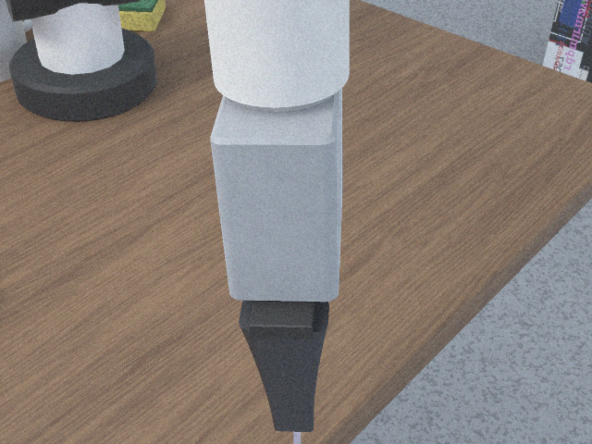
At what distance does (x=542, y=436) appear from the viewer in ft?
5.07

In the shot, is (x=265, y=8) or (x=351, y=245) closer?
(x=265, y=8)

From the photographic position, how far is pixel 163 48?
0.81 metres

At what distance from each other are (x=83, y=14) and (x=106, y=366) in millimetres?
328

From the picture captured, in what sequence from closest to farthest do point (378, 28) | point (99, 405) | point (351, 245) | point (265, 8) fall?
point (265, 8)
point (99, 405)
point (351, 245)
point (378, 28)

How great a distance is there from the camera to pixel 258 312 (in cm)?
24.7

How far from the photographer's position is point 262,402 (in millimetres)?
459

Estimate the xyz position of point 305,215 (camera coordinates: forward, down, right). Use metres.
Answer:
(0.227, -0.002, 0.003)

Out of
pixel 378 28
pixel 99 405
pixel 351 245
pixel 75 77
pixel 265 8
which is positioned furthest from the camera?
pixel 378 28

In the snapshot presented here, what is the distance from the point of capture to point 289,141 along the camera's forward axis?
213mm

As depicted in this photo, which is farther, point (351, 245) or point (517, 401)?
point (517, 401)

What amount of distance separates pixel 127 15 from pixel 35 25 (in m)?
0.16

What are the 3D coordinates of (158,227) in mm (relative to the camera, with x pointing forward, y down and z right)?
(583, 4, -103)

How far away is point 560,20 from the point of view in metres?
2.23

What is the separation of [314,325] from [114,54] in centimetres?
51.9

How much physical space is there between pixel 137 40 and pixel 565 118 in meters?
0.41

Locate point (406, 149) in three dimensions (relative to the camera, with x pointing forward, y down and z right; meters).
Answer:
(0.668, -0.062, 0.095)

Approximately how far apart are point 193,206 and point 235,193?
0.38m

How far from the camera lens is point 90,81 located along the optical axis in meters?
0.68

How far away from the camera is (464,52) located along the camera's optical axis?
0.81m

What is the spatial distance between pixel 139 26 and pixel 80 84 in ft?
0.59

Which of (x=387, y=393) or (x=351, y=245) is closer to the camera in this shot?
(x=387, y=393)

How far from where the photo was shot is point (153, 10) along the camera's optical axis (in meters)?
0.82
